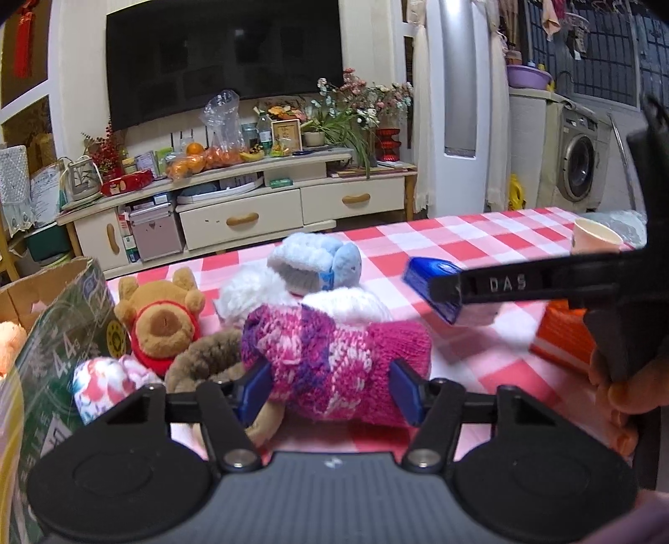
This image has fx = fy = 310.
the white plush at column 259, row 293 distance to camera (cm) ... 24
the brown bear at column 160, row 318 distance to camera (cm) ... 20
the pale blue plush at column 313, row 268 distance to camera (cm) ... 27
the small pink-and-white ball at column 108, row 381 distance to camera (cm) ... 14
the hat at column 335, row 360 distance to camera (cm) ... 14
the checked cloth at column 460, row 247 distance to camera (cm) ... 41
